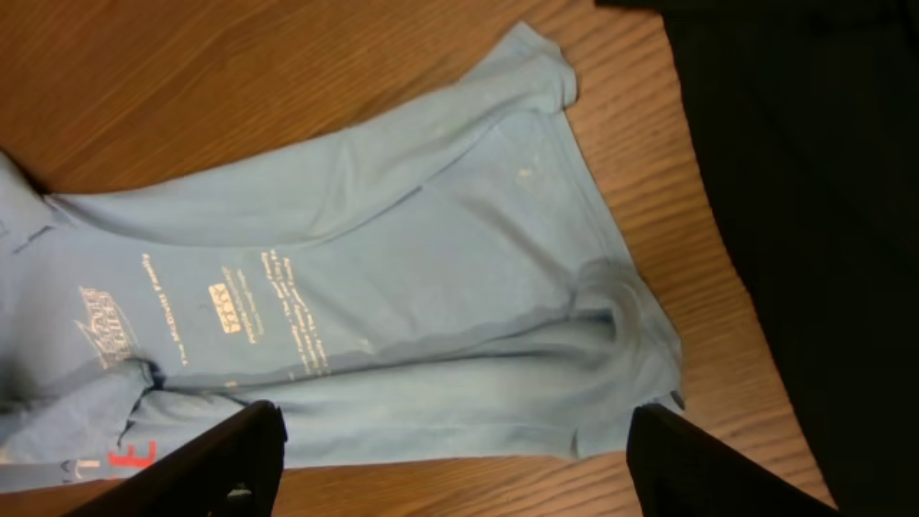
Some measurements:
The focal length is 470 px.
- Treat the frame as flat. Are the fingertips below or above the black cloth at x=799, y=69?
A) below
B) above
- A) below
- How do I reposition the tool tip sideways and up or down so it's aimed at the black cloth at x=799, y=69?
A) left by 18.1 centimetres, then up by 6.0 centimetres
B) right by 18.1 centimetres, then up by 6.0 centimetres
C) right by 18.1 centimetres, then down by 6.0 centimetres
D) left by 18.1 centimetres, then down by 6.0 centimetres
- B) right by 18.1 centimetres, then up by 6.0 centimetres
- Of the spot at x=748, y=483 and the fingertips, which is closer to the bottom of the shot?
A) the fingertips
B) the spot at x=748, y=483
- B) the spot at x=748, y=483
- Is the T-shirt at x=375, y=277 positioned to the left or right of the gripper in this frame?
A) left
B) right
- A) left
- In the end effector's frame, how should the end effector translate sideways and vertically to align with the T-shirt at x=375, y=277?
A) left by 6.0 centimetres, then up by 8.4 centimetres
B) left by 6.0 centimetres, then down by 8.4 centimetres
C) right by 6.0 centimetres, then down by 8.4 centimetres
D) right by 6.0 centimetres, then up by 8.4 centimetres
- B) left by 6.0 centimetres, then down by 8.4 centimetres
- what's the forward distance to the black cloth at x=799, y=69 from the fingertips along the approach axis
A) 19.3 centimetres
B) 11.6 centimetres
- A) 19.3 centimetres
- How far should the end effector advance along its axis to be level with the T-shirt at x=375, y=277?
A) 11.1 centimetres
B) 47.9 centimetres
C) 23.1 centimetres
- C) 23.1 centimetres
